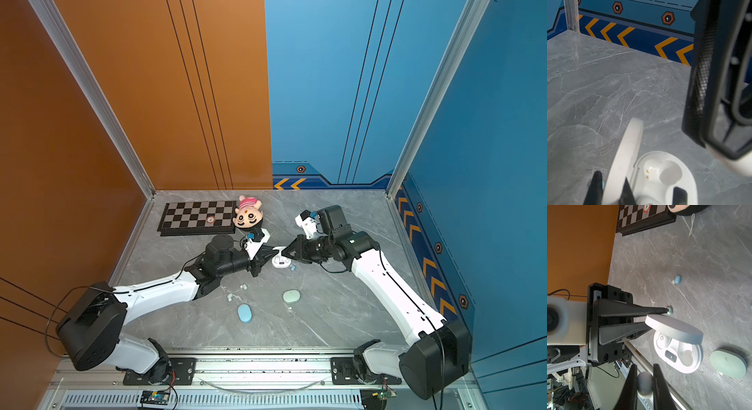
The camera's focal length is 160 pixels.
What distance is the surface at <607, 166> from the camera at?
29.5 centimeters

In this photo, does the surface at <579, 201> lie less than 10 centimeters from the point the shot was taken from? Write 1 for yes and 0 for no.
0

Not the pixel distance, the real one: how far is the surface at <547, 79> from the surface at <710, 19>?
44.2 centimeters

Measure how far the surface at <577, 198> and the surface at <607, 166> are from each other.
6.7 centimeters

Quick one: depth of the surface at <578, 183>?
26.2 centimeters

